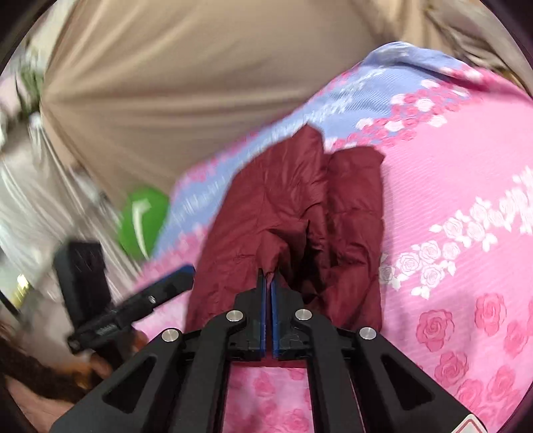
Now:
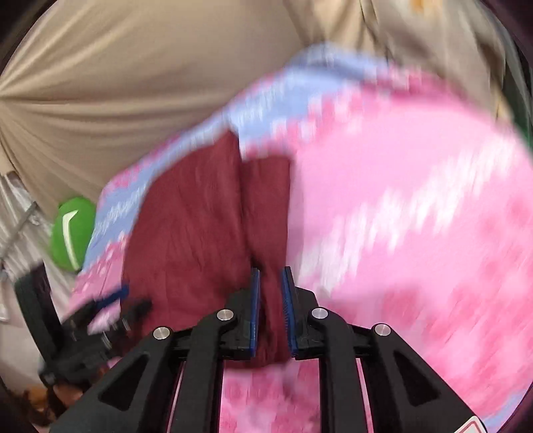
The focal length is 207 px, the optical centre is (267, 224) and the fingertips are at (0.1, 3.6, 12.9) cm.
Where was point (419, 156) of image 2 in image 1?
[505, 153]
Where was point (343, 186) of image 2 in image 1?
[436, 184]
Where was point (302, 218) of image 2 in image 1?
[393, 217]
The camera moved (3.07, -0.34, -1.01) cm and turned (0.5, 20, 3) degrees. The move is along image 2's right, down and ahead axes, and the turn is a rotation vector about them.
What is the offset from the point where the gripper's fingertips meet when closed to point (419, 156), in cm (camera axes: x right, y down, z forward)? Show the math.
Match in image 1: (505, 153)
Lens distortion: too large to triangulate
Depth ~ 21.8 cm
Right of the camera ~ 21.0 cm
Down from the camera ~ -9.5 cm
From the fingertips = (right, down, depth) - fingertips = (21.0, -9.5, 21.8) - (0.1, 3.6, 12.9) = (20.9, -13.1, 8.9) cm
If I closed now, would that point be between the fingertips? no
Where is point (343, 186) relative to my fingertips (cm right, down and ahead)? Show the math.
Match in image 1: (436, 184)
Lens distortion: too large to triangulate
Depth ~ 25.8 cm
Right of the camera ~ 10.0 cm
Down from the camera ~ -5.1 cm
From the fingertips = (right, down, depth) - fingertips = (10.0, -5.1, 25.8) - (0.1, 3.6, 12.9) = (9.9, -8.7, 12.9) cm
If I closed now, would that point be between the fingertips? no
